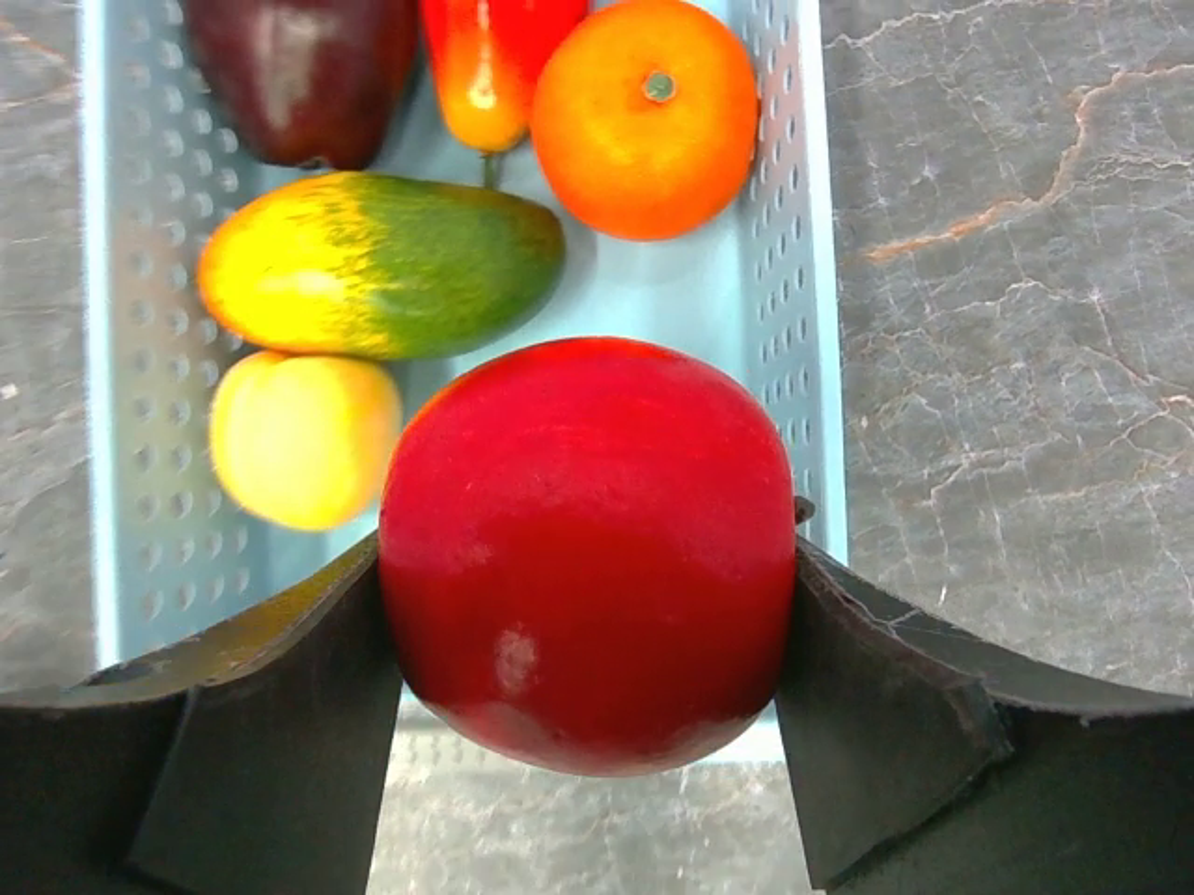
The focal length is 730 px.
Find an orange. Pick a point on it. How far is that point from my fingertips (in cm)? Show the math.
Where the fingertips would meet: at (587, 532), depth ≈ 14.9 cm
Orange: at (644, 112), depth ≈ 22.5 cm
Ahead = object depth - fingertip depth = 22.5 - 14.9 = 7.6 cm
Right of the fingertips ≈ 1.7 cm
Down from the fingertips ≈ -12.1 cm
Total distance = sqrt(ahead^2 + right^2 + down^2) = sqrt(7.6^2 + 1.7^2 + (-12.1)^2) = 14.4 cm
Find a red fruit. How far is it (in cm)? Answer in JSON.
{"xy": [590, 526], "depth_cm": 9.8}
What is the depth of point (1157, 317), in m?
0.28
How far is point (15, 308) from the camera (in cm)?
29.4
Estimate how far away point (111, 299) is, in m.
0.21
